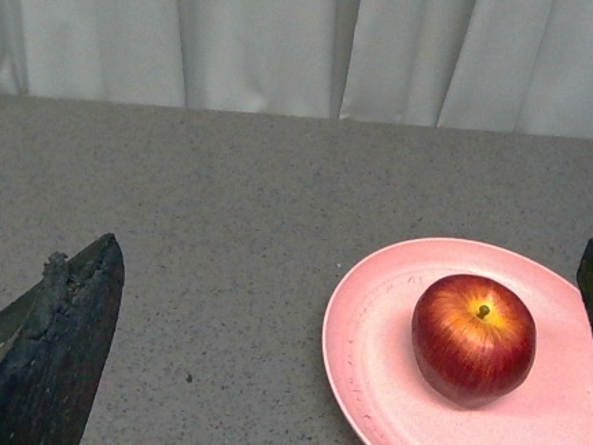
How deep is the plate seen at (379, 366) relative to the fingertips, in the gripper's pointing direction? 19.1 centimeters.
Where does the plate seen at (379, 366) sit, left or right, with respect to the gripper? Right.
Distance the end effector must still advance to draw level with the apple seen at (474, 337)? 16.2 centimeters.
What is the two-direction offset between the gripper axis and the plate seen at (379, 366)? Right: 5.2 centimeters, down: 26.7 centimeters.
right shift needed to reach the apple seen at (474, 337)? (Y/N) Y.
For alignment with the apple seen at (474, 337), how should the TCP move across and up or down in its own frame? Right: 10.3 centimeters, down: 20.5 centimeters.
